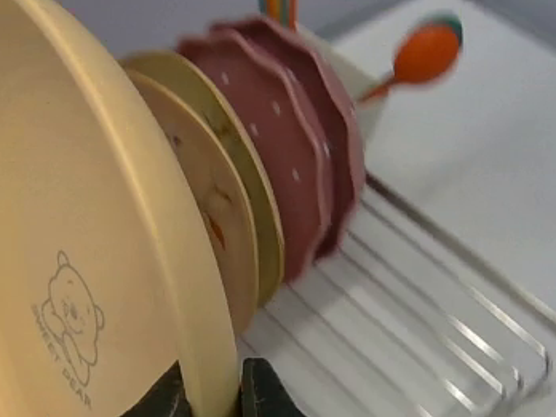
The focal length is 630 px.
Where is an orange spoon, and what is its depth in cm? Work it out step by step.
Pixel: (425, 56)
Edge pixels: (398, 50), (428, 80)
Span in pixels = √((428 − 398)² + (80 − 50)²) = 42 px
Physical span ≈ 2.9 cm
Distance from the camera = focal length × physical span / span in pixels = 630 × 2.9 / 42 = 43.5 cm
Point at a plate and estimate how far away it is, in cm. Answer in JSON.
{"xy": [56, 258], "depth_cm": 18.9}
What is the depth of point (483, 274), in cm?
54.8
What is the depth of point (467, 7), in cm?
77.2
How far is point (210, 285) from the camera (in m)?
0.119
